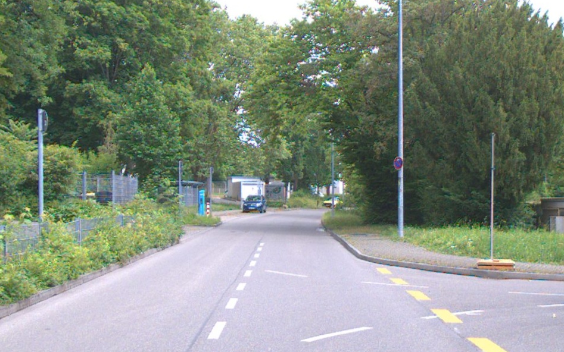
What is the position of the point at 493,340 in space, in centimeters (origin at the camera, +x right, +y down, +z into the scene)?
(243, 180, 1097)

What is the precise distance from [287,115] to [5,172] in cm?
1279

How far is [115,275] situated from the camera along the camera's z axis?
749 inches

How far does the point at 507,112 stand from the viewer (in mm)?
34698

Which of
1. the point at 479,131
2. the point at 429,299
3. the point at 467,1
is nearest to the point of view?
the point at 429,299

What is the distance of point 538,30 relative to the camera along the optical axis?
115 feet

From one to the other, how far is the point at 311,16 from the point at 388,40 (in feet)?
16.6

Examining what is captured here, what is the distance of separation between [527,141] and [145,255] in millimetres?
15696

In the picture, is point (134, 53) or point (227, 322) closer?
point (227, 322)

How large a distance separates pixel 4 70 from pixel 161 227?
593cm

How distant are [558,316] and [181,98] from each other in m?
56.8

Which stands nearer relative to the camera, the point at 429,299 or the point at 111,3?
the point at 429,299

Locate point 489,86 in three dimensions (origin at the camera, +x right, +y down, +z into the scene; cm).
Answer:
(737, -304, 3402)

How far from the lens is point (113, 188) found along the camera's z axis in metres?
48.2

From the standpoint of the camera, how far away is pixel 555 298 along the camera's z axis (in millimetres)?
16349

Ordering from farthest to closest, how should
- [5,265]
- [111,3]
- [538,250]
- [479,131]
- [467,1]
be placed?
[111,3] > [467,1] > [479,131] > [538,250] > [5,265]

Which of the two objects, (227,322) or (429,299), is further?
(429,299)

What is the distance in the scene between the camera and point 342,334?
11216 millimetres

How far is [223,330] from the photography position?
11.3 m

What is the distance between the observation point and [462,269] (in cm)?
2220

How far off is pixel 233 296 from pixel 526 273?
860 cm

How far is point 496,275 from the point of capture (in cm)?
2166

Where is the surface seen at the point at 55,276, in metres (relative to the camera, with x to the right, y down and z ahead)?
(-3.50, 1.49, 14.95)
